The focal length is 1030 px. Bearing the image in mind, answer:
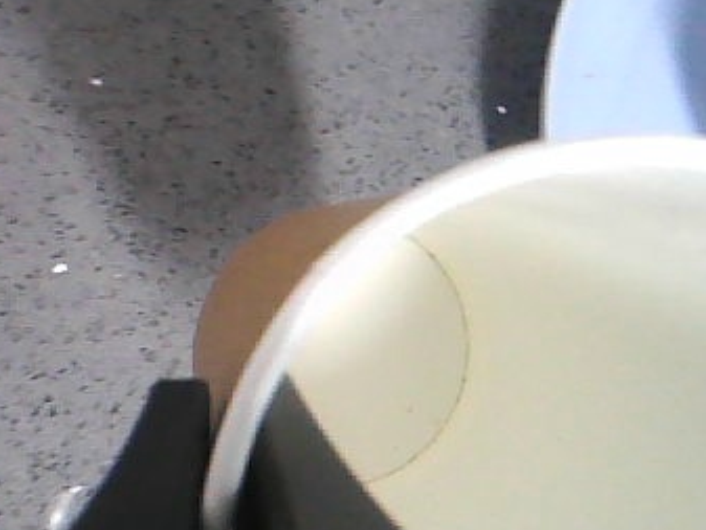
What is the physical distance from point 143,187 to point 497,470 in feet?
0.466

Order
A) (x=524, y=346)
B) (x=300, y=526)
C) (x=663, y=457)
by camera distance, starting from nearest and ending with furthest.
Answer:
(x=300, y=526) → (x=663, y=457) → (x=524, y=346)

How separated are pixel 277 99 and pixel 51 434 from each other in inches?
4.47

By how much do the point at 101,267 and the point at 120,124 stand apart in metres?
0.041

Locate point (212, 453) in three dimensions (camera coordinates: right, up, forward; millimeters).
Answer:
(-14, -19, 103)

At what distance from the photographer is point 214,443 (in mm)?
103

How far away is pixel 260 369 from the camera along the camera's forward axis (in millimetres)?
98

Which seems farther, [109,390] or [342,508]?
[109,390]

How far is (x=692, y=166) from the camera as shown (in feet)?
0.347

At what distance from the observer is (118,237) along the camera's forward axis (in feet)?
0.931

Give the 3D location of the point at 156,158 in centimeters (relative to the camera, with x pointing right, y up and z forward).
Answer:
(-5.5, 3.0, 28.8)

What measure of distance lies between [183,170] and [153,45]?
38 millimetres

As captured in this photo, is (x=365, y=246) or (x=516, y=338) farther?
(x=516, y=338)

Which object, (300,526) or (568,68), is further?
(568,68)

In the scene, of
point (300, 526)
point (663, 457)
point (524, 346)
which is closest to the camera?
point (300, 526)

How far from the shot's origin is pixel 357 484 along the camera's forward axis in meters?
0.095

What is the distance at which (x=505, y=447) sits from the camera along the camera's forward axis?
7.38 inches

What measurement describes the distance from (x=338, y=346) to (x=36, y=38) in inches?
5.41

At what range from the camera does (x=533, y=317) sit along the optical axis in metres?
0.182

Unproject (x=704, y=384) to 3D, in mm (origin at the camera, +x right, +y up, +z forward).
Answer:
(48, -16, 152)

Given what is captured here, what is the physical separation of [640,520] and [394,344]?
6.7 centimetres

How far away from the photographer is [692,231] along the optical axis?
132 mm

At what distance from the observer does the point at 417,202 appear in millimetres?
96
